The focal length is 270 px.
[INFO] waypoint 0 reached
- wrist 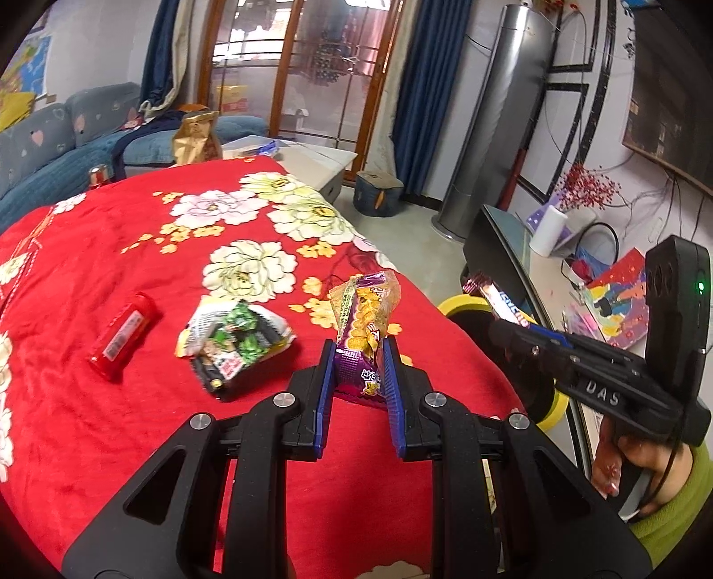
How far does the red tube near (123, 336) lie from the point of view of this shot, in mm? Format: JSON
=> {"value_mm": 177}
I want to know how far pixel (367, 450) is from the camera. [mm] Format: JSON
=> {"value_mm": 178}
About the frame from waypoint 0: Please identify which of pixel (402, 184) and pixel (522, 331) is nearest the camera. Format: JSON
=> {"value": "pixel (522, 331)"}
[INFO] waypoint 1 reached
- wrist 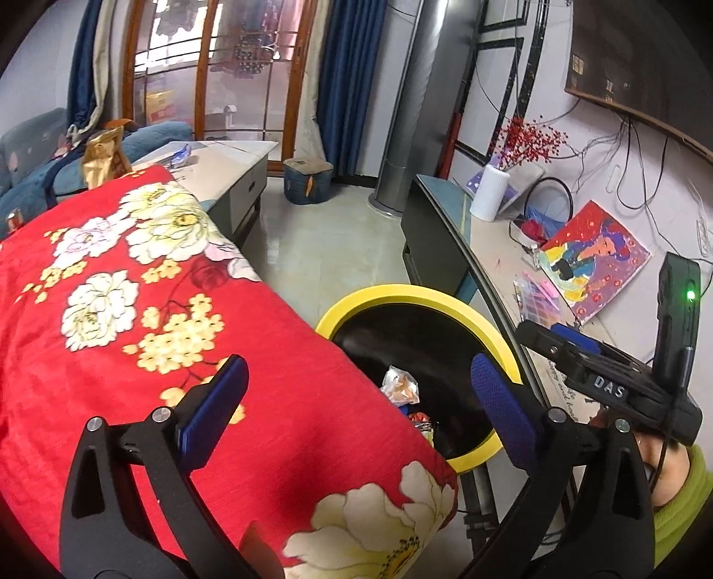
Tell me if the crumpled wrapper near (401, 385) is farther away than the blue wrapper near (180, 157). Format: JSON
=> {"value": false}
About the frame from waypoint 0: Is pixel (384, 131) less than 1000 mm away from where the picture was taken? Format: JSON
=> {"value": false}
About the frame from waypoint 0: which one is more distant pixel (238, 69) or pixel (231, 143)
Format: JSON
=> {"value": "pixel (238, 69)"}
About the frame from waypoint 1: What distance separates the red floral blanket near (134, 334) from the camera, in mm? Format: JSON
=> {"value_mm": 191}
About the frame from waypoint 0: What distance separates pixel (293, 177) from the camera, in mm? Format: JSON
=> {"value_mm": 547}
